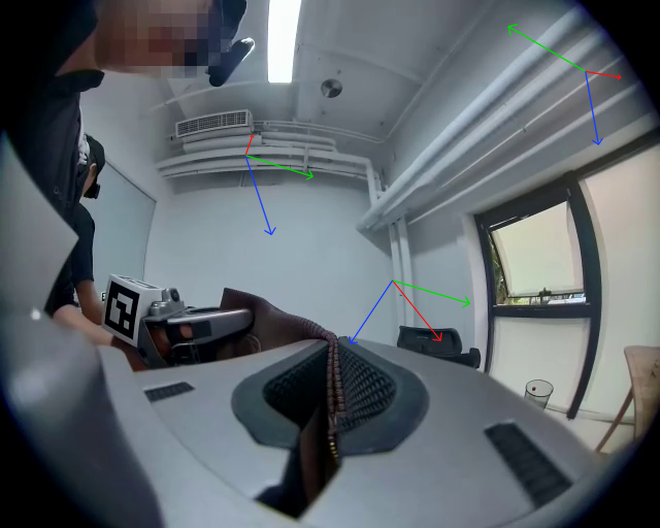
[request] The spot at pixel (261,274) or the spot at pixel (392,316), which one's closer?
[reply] The spot at pixel (261,274) is closest.
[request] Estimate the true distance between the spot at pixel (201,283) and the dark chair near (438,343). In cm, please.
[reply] That's roughly 233 centimeters.
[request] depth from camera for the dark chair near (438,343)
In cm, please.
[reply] 61 centimeters from the camera.
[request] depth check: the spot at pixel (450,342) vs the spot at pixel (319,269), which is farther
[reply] The spot at pixel (319,269) is the more distant one.
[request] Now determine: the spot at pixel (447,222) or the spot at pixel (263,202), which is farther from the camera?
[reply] The spot at pixel (263,202), by depth.
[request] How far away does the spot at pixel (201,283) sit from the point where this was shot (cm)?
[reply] Depth: 158 centimeters.
